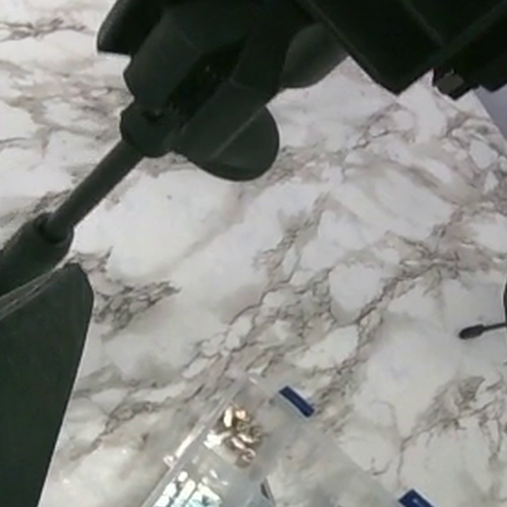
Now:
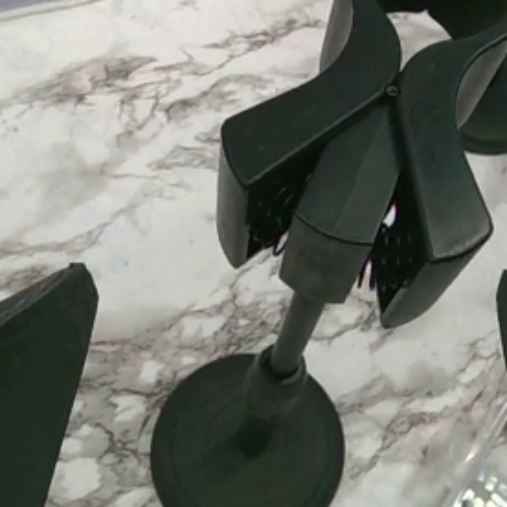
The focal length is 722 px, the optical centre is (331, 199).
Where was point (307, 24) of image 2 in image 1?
[73, 27]
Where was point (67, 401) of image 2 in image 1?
on the gripper
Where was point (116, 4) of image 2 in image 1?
out of view
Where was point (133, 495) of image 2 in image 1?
out of view
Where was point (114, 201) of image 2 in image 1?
out of view
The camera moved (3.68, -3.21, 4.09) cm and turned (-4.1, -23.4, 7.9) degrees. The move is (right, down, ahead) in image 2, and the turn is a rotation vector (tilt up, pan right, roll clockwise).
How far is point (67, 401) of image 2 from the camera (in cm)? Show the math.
Same point in image 1: it moves with the camera, so can't triangulate
Depth by eye ≈ 13.4 cm
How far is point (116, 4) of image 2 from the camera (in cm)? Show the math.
Same point in image 1: out of view, so can't triangulate
Depth by eye ≈ 57.7 cm
